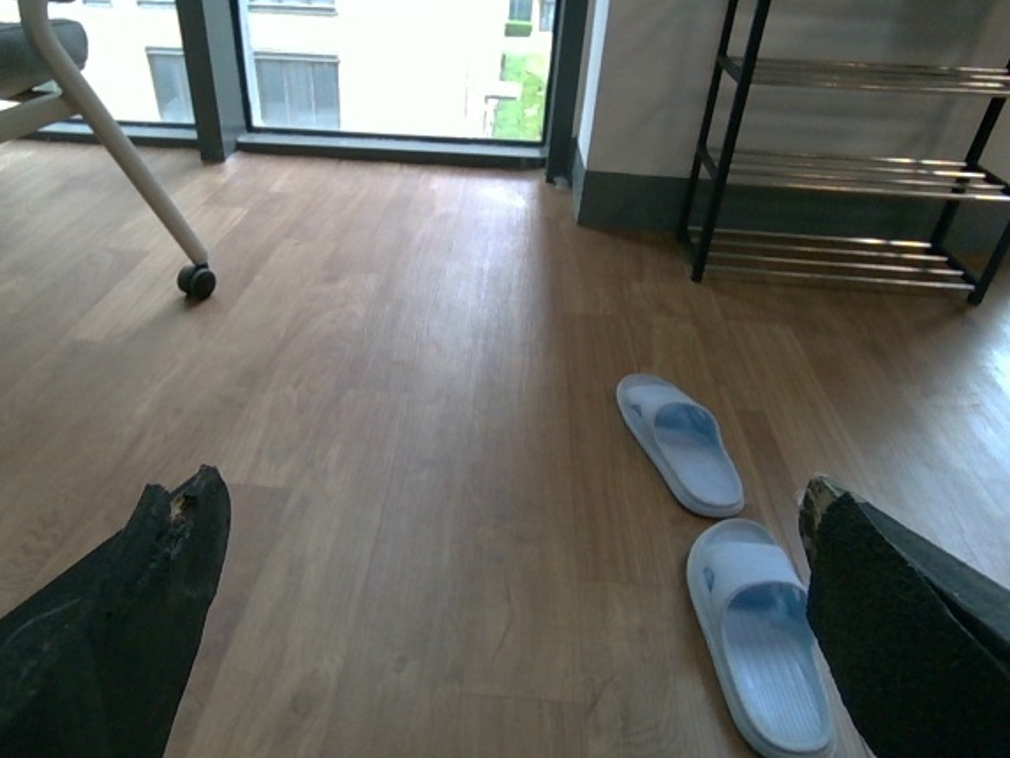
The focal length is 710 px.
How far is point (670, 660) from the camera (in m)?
0.625
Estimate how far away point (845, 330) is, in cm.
108.6
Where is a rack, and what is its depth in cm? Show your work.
Position in the image: (913, 263)
Endpoints: (708, 90), (982, 150)
Size in pixels = √((982 - 708)² + (150 - 90)²) = 280 px
Physical size ≈ 49.5 cm
Distance = focal length · physical size / size in pixels = 710 · 49.5 / 280 = 125.5 cm
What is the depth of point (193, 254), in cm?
107.5
